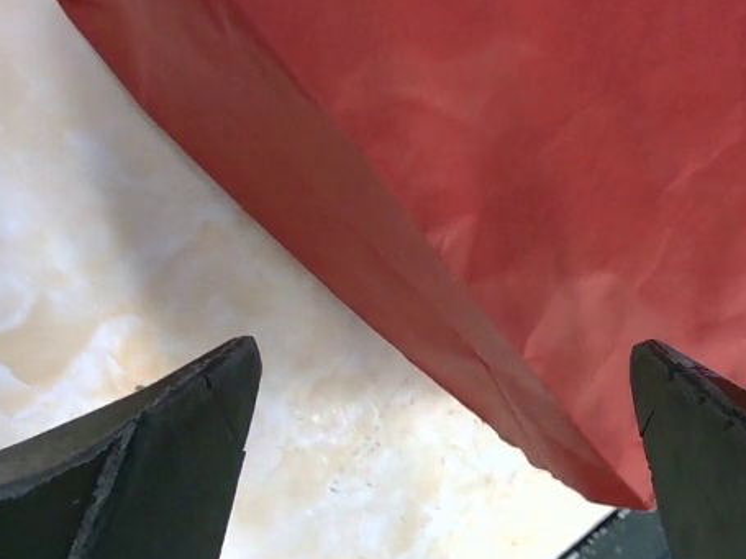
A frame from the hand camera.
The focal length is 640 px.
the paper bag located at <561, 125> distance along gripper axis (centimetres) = 7.0
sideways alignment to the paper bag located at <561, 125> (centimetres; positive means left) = -3.3
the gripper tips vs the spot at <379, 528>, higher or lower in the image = higher
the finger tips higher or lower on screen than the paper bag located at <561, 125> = lower
